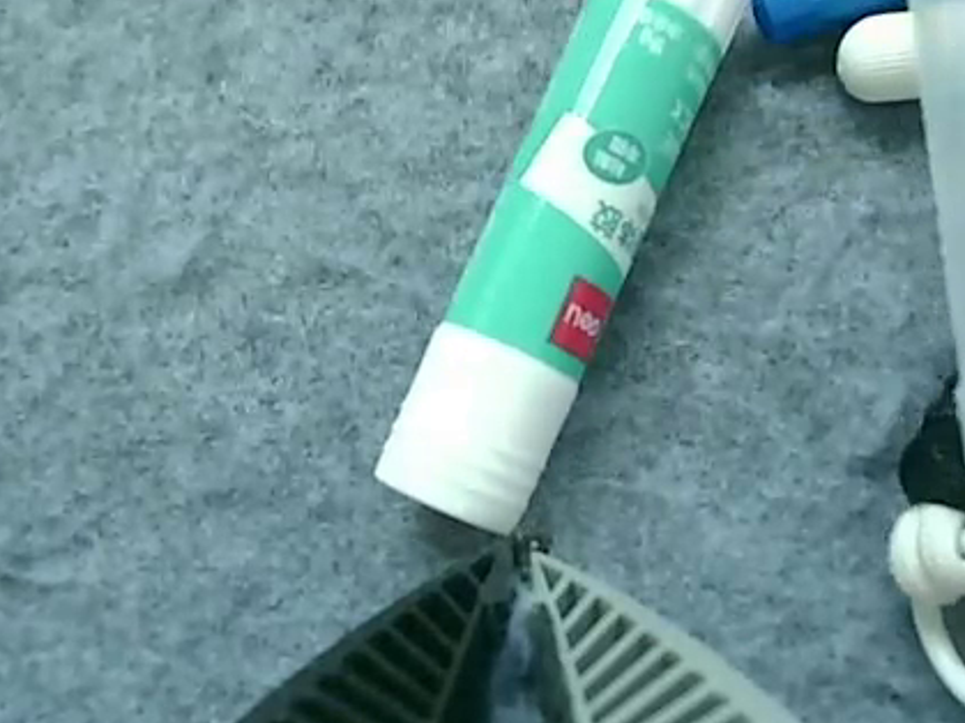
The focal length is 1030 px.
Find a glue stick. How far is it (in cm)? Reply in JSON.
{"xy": [496, 383], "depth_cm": 12.4}
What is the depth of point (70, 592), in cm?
14.9
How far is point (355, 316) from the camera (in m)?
0.15
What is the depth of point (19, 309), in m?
0.16
